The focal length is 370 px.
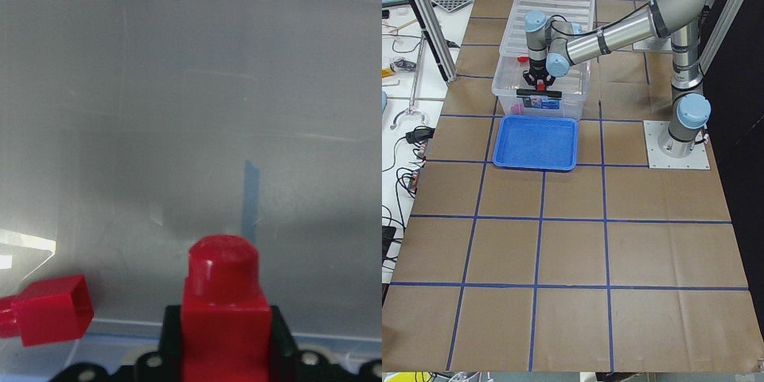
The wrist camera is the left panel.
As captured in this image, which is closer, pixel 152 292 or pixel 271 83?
pixel 271 83

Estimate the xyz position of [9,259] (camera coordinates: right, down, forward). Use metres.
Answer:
(-0.124, 0.047, 0.254)

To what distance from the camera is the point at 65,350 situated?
254mm

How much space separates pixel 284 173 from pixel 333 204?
39mm

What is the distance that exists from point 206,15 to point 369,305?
22.3 cm

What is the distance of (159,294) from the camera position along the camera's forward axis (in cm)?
25.6

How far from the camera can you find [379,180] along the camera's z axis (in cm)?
24.2

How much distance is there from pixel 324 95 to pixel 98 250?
0.592ft

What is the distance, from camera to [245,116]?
0.237m

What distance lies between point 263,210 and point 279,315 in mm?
107

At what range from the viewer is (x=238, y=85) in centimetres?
23.4

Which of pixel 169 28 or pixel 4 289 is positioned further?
pixel 4 289

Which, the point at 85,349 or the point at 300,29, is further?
the point at 85,349

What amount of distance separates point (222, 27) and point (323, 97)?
7.7cm

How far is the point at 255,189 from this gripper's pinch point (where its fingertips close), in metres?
0.106

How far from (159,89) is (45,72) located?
7.2 centimetres

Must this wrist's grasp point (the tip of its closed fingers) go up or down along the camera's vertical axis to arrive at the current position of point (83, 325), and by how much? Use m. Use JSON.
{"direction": "down", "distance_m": 0.026}

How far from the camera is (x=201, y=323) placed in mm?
132

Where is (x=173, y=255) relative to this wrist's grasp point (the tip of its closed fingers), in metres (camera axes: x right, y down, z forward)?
(-0.027, -0.014, 0.091)

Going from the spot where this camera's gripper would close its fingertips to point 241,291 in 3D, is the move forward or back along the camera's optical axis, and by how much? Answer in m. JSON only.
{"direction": "back", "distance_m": 0.025}

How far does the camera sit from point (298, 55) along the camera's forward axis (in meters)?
0.231

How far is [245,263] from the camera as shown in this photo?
0.137 meters

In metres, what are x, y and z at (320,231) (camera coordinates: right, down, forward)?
(0.087, 0.027, 0.247)

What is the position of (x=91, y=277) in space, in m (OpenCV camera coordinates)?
(-0.069, 0.059, 0.254)

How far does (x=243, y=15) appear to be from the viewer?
0.747 feet
